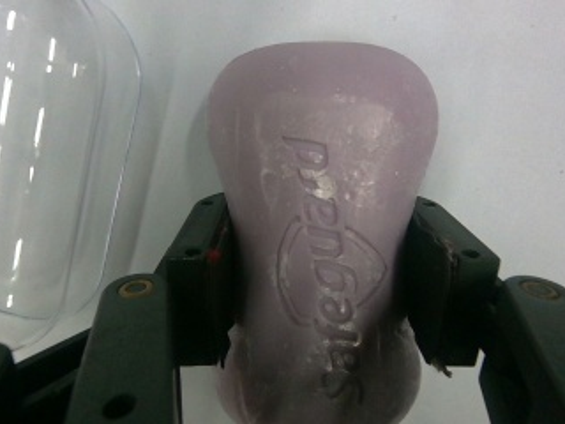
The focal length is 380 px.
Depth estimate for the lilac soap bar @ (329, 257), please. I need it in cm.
about 7.5 cm
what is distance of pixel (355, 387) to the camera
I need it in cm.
about 7.7 cm
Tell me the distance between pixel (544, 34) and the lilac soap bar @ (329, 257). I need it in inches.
about 3.2 in
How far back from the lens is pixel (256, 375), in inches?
about 3.2 in
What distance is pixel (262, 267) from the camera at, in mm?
about 79 mm
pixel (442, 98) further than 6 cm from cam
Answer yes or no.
yes
